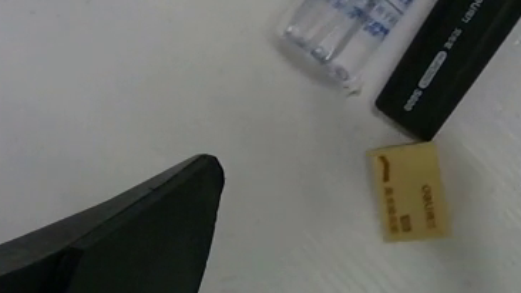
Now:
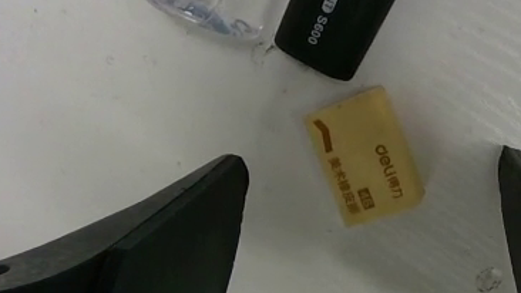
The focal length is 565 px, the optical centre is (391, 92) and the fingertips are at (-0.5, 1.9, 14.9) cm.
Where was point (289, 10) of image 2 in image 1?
[392, 78]
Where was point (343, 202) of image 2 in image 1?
[387, 223]
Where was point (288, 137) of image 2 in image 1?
[354, 163]
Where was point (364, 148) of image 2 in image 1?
[414, 184]
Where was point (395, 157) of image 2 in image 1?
[435, 196]
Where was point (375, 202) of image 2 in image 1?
[412, 227]
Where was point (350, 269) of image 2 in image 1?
[376, 278]
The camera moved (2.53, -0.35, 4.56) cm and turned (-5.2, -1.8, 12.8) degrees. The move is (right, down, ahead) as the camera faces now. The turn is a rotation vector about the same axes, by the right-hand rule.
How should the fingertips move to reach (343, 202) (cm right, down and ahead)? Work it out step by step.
In image 1: (387, 223)
Lens distortion: small
With the camera's turn undone = (387, 223) rotated by (5.2, 1.8, -12.8) degrees = (428, 166)
Shift in x = 428 - 343 = 85 px
Pixels from centre = 428 - 391 = 37 px
Depth = (focal length × move right - pixels from centre × move ahead) / shift = (565 × 2.53 - 37 × 4.56) / 85 = (1429.45 - 168.72) / 85 = 1260.73 / 85 = 14.8 cm
Right of the camera = (x - centre x) × depth / focal length = (343 - 391) × 14.8 / 565 = -1.3 cm
Down from the camera = (y - centre y) × depth / focal length = (202 - 92) × 14.8 / 565 = 2.9 cm
From the fingertips = (right, down, depth) - fingertips = (-1.3, 2.9, 14.8) - (-0.5, 1.9, 14.9) = (-0.8, 1.0, -0.1) cm
Would the fingertips close on that exact spot? yes
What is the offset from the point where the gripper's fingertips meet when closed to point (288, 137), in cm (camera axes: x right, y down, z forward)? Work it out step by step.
In image 1: (354, 163)
Lens distortion: small
With the camera's turn undone = (354, 163) rotated by (5.2, 1.8, -12.8) degrees = (383, 116)
Shift in x = 383 - 288 = 95 px
Pixels from centre = 383 - 391 = -8 px
Depth = (focal length × move right - pixels from centre × move ahead) / shift = (565 × 2.53 - (-8) × 4.56) / 95 = (1429.45 - (-36.48)) / 95 = 1465.93 / 95 = 15.4 cm
Right of the camera = (x - centre x) × depth / focal length = (288 - 391) × 15.4 / 565 = -2.8 cm
Down from the camera = (y - centre y) × depth / focal length = (137 - 92) × 15.4 / 565 = 1.2 cm
From the fingertips = (right, down, depth) - fingertips = (-2.8, 1.2, 15.4) - (-0.5, 1.9, 14.9) = (-2.3, -0.7, 0.5) cm
Would the fingertips close on that exact spot? maybe
